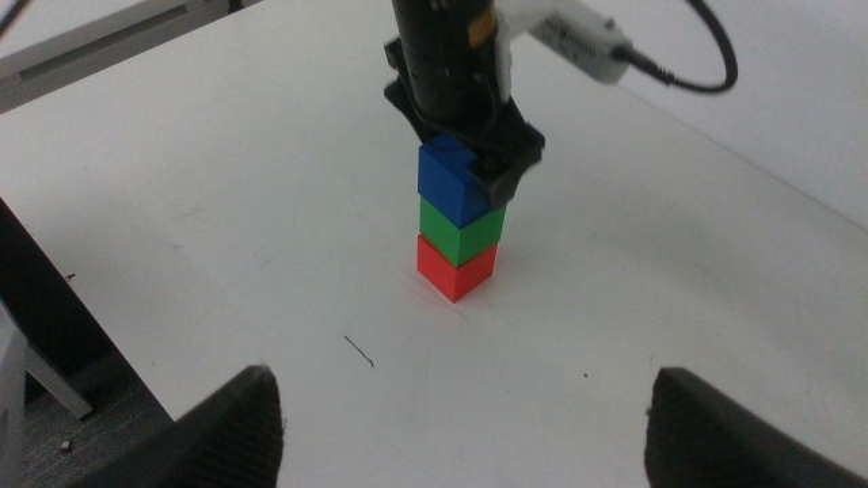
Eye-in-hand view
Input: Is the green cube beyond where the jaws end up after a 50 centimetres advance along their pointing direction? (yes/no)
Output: no
